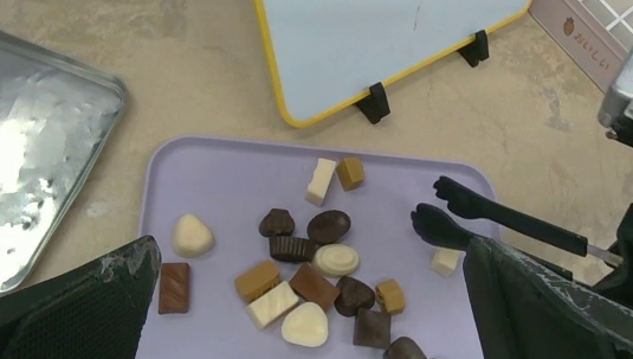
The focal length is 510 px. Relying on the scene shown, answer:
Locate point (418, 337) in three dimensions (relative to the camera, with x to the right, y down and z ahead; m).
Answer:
(0.082, 0.126, 0.407)

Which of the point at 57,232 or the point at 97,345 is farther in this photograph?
the point at 57,232

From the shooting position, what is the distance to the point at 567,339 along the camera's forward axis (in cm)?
9.1

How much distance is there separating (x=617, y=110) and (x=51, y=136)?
38.4 centimetres

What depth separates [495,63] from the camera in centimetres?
55.1

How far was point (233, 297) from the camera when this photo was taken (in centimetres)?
38.6

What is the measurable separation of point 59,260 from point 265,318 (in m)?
0.151

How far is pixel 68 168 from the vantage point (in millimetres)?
395

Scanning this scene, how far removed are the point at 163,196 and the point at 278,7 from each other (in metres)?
0.169

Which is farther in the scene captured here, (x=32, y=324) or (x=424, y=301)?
(x=424, y=301)

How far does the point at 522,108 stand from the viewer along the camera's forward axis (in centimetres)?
53.4

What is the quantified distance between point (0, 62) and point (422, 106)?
0.368 metres

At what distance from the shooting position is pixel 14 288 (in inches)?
14.04

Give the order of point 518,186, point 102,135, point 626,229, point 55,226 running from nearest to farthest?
point 626,229 → point 55,226 → point 102,135 → point 518,186

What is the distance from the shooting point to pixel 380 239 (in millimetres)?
432

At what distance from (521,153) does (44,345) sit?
492 mm

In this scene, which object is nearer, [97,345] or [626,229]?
[97,345]

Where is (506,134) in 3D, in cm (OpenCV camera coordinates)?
(19.8, -4.7, 51.4)

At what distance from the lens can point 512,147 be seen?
1.673 ft

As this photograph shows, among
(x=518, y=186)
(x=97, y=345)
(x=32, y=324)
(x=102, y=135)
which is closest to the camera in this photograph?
(x=32, y=324)

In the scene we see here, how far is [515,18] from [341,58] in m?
0.251

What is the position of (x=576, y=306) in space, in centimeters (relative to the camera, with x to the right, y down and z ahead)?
(4.9, 2.4, 9.3)

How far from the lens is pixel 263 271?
1.254ft
